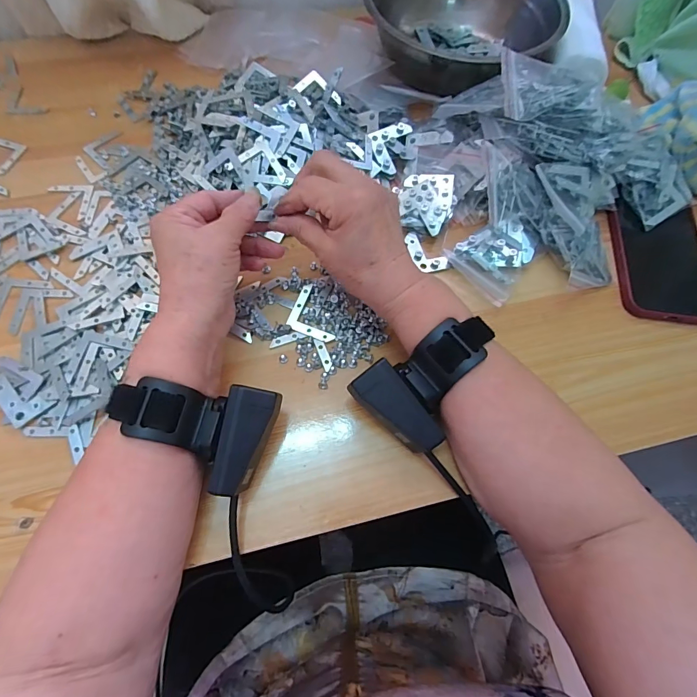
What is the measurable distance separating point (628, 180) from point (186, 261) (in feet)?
1.358

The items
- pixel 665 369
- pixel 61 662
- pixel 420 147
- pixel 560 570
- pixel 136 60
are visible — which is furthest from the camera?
pixel 136 60

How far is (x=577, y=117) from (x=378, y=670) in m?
0.485

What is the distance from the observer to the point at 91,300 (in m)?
0.323

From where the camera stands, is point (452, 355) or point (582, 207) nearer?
point (452, 355)

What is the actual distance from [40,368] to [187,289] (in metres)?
0.159

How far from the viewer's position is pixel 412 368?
0.891ft

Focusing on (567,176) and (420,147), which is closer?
(567,176)

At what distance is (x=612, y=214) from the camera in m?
0.384

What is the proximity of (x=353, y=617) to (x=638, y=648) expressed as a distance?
0.980 feet

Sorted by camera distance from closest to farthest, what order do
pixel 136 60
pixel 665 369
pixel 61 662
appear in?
pixel 61 662
pixel 665 369
pixel 136 60

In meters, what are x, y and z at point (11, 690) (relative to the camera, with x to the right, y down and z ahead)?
(-0.154, 0.156, 0.172)

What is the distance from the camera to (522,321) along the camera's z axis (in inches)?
13.14

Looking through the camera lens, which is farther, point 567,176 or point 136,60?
point 136,60

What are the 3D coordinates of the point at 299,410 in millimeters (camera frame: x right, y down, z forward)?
(-38, 48, 295)

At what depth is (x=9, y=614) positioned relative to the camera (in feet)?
0.611

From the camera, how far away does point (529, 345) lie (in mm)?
327

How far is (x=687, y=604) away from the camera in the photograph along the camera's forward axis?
0.181 m

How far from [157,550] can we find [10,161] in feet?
1.387

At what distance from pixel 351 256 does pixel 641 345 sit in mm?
262

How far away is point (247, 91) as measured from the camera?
396mm

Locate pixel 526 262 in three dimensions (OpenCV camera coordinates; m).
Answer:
(0.159, -0.077, 0.348)

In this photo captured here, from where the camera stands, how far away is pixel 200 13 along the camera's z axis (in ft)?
1.620
